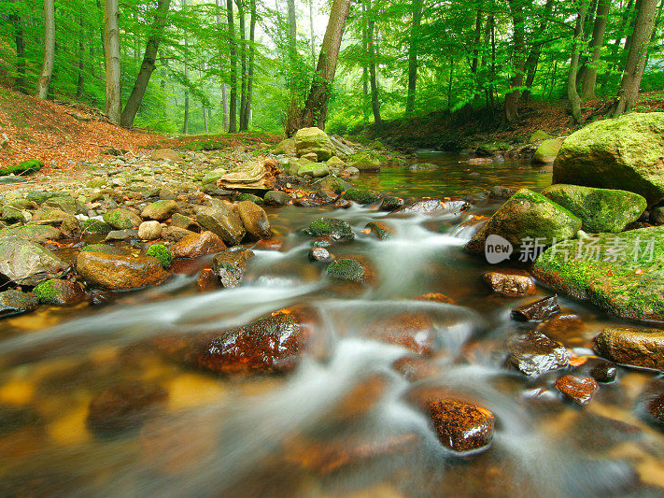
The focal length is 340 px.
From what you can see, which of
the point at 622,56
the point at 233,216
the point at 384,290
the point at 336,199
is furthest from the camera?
the point at 622,56

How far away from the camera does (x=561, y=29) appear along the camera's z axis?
13722 millimetres

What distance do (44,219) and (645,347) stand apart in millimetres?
6853

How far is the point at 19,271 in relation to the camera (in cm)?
345

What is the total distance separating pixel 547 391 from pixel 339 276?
2.40 metres

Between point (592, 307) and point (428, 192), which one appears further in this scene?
point (428, 192)

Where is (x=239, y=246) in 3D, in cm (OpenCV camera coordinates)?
(-137, -4, 494)

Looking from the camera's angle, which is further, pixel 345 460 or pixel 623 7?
pixel 623 7

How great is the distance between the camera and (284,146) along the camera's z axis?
12212 mm

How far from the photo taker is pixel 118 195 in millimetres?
6148

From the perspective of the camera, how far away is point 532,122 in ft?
53.3

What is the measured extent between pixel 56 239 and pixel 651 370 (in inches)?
253

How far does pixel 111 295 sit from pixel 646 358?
476 centimetres

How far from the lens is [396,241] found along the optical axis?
547 cm

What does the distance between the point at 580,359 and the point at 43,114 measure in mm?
14039

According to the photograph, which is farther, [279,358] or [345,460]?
[279,358]

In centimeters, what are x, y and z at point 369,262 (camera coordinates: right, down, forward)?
(50, 18, 470)

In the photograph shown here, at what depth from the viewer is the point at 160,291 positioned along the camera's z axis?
390 cm

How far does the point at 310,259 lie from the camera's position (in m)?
4.67

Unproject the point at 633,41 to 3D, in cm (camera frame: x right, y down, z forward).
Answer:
(932, -642, 1093)

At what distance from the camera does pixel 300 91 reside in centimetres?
1287

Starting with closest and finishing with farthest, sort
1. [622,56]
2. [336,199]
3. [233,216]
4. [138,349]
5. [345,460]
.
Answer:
1. [345,460]
2. [138,349]
3. [233,216]
4. [336,199]
5. [622,56]

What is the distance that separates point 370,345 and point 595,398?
5.25ft
